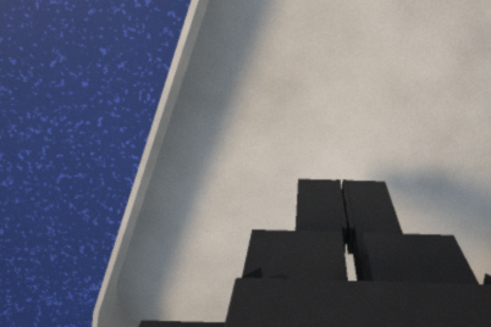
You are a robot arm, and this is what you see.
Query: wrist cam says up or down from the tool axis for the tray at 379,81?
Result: up
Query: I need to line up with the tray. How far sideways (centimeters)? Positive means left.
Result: -1.6
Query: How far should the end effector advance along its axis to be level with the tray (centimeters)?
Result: 3.1
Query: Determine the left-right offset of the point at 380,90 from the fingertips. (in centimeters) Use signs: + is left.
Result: -1.7
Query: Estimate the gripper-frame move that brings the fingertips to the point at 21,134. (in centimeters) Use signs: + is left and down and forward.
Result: 12.9, -0.9, 2.9
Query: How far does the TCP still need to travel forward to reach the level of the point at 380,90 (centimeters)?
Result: 3.1
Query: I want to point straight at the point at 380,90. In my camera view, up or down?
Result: up
